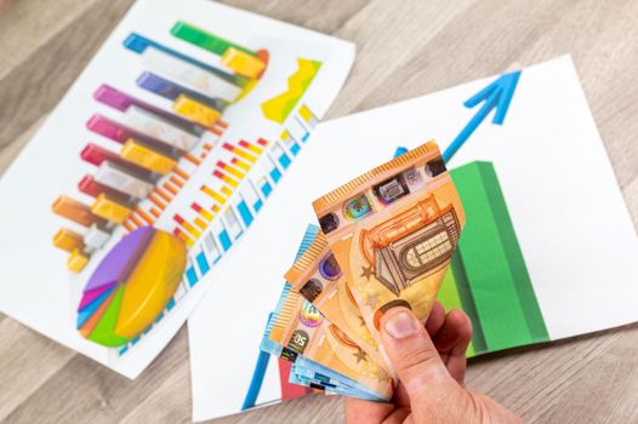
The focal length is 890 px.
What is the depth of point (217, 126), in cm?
64.3
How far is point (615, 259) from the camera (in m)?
0.535
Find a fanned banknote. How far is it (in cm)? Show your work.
Pixel: (393, 231)
Edge pixels: (374, 336), (420, 147)
Size in the image = √((420 - 374)² + (336 - 147)²) = 195 px
Physical size ≈ 10.2 cm
Depth = focal length × physical size / size in the image = 890 × 10.2 / 195 = 46.6 cm
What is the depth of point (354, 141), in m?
0.603
